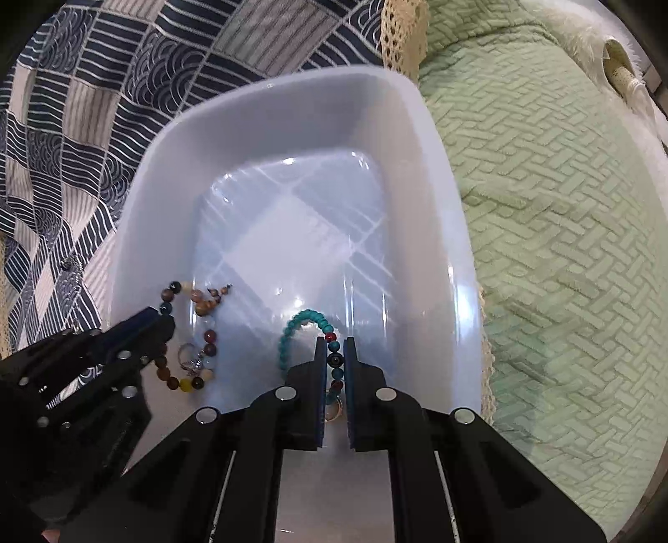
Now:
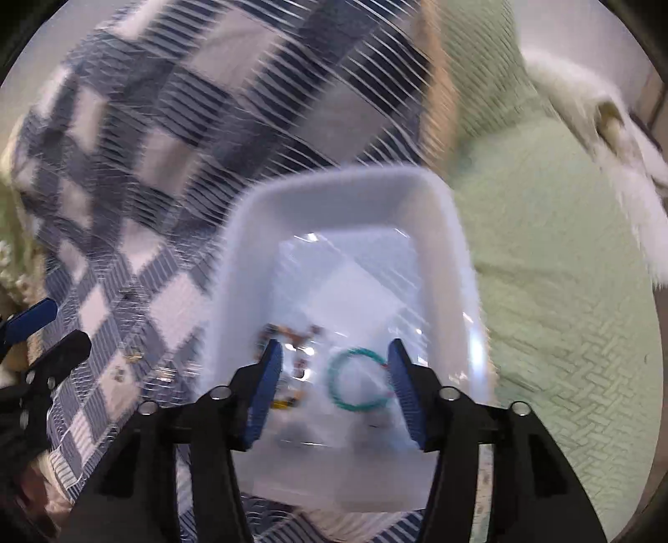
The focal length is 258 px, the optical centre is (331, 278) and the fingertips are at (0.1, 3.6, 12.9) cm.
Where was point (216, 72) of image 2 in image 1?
[135, 6]
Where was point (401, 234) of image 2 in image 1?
[358, 158]
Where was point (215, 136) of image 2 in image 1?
[136, 72]
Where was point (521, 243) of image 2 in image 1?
[524, 166]
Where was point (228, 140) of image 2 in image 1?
[149, 73]
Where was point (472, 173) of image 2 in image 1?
[452, 80]
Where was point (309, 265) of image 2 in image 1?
[242, 206]
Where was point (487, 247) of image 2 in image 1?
[478, 170]
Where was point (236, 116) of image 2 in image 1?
[156, 44]
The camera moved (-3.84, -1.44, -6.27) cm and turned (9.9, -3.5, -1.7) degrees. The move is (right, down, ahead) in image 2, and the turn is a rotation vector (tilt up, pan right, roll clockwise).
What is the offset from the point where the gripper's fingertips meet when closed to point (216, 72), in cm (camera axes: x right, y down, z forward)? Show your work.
Same point in image 1: (135, 6)
Lens distortion: too large to triangulate
Estimated depth ≈ 16.8 cm
Right of the camera ≈ -11.0 cm
Down from the camera ≈ -19.5 cm
From the fingertips = (right, down, depth) - fingertips = (-11.0, -19.5, 16.8) - (0.1, 3.6, 12.9) = (-11.1, -23.1, 3.9) cm
Would the fingertips close on that exact spot? no
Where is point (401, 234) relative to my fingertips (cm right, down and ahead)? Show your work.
Same point in image 1: (358, 158)
Lens distortion: small
Corrected for the turn = (358, 158) rotated by (-9.9, 3.5, 1.7) degrees = (375, 209)
Disparity in x = 375 - 401 = -26 px
Pixels from centre = 375 - 331 = 44 px
Depth = (focal length × move right - pixels from centre × move ahead) / disparity = (258 × (-3.84) - 44 × (-6.27)) / (-26) = (-990.72 - (-275.88)) / (-26) = -714.84 / (-26) = 27.5 cm
Right of the camera ≈ 7.6 cm
Down from the camera ≈ -4.8 cm
From the fingertips = (right, down, depth) - fingertips = (7.6, -4.8, 27.5) - (0.1, 3.6, 12.9) = (7.5, -8.4, 14.6) cm
Would the fingertips close on that exact spot? no
